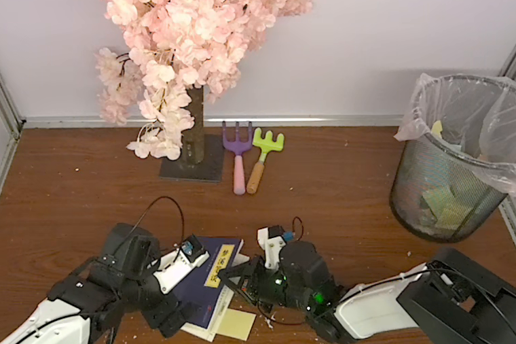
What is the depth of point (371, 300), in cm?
63.4
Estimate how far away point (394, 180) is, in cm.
105.0
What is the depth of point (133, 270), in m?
0.68
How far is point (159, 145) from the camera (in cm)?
78.5
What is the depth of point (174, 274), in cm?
75.4
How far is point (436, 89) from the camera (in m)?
0.93
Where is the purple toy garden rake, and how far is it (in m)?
(237, 146), 1.187 m
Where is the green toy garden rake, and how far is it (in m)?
(265, 145), 1.189 m
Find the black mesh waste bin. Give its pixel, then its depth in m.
(436, 193), 0.941 m
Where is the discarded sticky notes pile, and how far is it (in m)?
(450, 213), 0.917 m
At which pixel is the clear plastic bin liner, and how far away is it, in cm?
(496, 129), 94.9 cm
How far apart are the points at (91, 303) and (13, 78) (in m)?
0.80
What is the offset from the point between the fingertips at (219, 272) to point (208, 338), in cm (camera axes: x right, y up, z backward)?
-2.0, -11.3, 2.7
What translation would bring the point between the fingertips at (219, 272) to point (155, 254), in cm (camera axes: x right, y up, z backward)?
-10.4, 5.6, 12.0
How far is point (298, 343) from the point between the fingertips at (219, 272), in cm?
18.8
